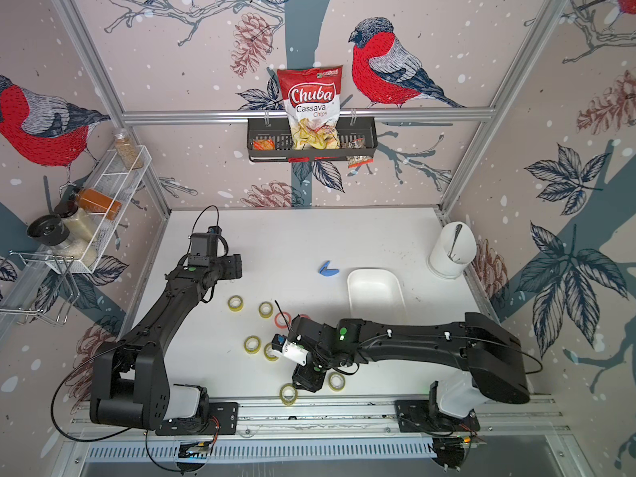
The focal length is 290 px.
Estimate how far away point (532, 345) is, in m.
0.82
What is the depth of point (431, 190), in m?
1.23
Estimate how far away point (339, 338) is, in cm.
57.8
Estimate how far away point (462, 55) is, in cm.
83.9
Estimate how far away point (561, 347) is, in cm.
74.6
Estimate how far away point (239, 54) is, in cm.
83.8
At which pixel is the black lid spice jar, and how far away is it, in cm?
(49, 230), 59.0 cm
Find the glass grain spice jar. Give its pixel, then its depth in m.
(129, 154), 0.866 m
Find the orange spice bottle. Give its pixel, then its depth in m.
(96, 202), 0.731 m
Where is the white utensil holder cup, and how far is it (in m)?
(453, 251), 0.976 m
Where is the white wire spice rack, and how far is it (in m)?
(107, 197), 0.749 m
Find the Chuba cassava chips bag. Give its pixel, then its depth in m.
(311, 96), 0.817 m
